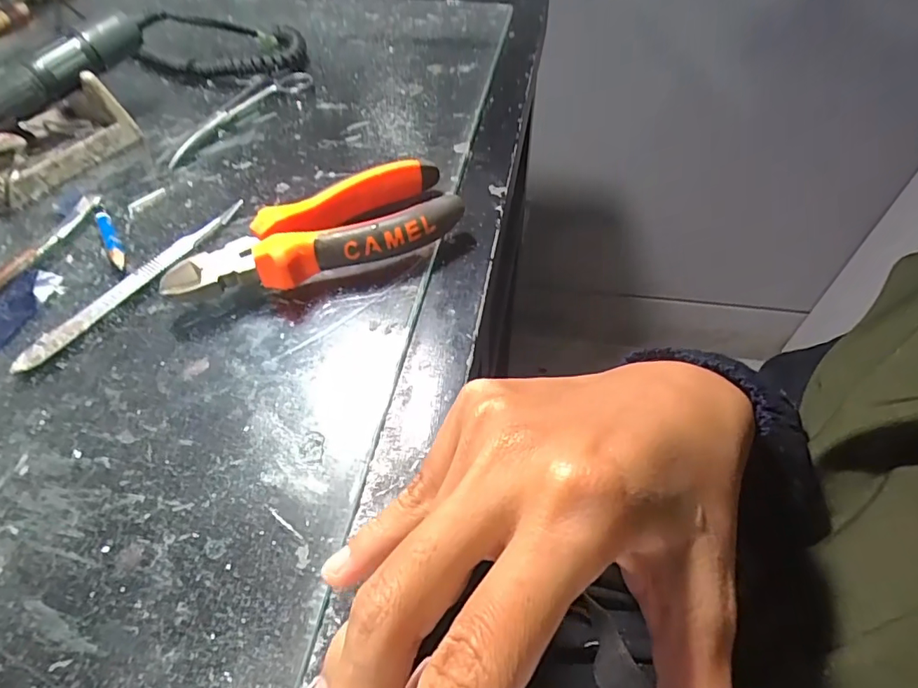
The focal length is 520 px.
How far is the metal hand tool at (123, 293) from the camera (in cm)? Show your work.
Edges: (10, 373), (239, 208)
Physical size across the line of sight ≈ 14.8 cm
Size in pixels = √((239 - 10)² + (373 - 208)²) = 282 px
Distance = focal length × physical size / size in pixels = 520 × 14.8 / 282 = 27.3 cm
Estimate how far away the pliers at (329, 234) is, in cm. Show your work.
Edges: (160, 292), (456, 195)
Physical size across the line of sight ≈ 16.4 cm
Size in pixels = √((456 - 160)² + (292 - 195)²) = 311 px
Distance = focal length × physical size / size in pixels = 520 × 16.4 / 311 = 27.4 cm
